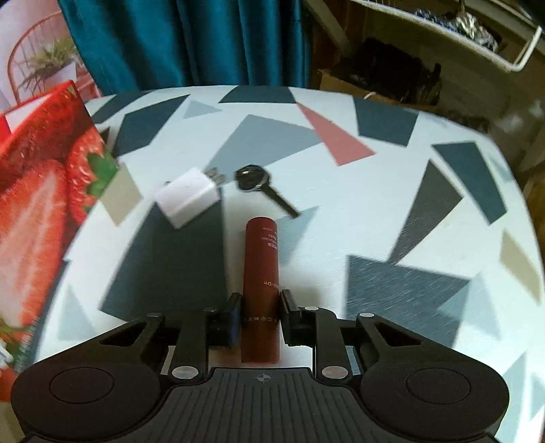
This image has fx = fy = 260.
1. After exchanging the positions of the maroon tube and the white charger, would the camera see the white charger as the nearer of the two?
yes
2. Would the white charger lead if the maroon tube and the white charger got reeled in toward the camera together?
no
